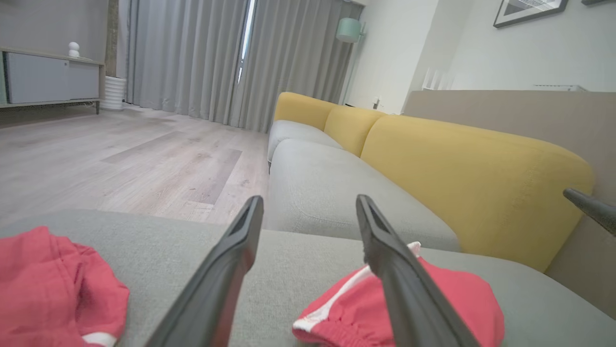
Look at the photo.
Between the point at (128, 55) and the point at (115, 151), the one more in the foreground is the point at (115, 151).
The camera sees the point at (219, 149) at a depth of 7 ft.
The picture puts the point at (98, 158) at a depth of 4 ft.
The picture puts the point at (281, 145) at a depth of 5 ft.
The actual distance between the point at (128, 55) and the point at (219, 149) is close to 7 ft.
